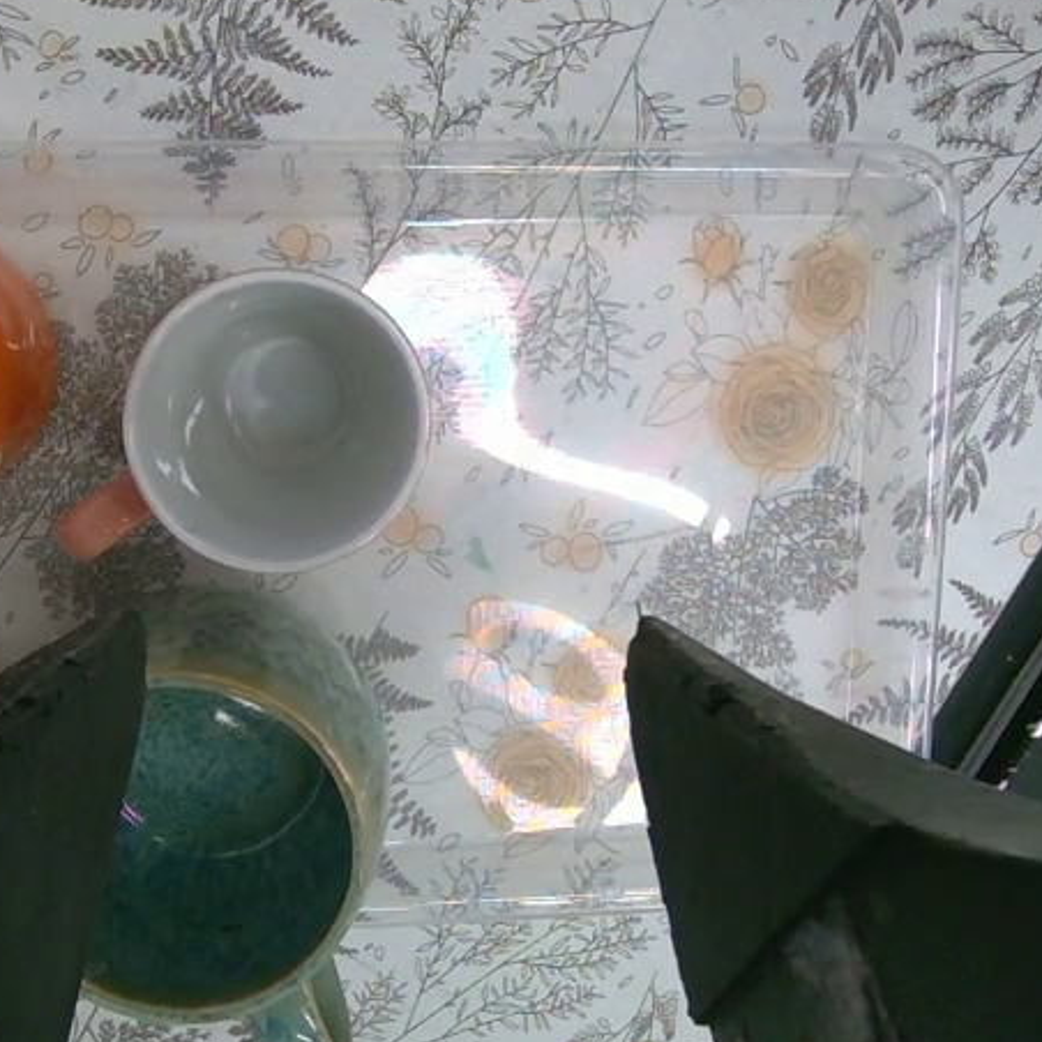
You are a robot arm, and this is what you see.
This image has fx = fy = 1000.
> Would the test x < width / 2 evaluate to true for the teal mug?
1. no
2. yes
2
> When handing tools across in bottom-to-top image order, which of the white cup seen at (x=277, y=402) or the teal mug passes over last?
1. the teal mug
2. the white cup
2
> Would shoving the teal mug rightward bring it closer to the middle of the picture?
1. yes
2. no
1
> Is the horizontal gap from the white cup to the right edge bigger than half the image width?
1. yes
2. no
1
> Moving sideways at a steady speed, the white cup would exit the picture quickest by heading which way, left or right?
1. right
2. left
2
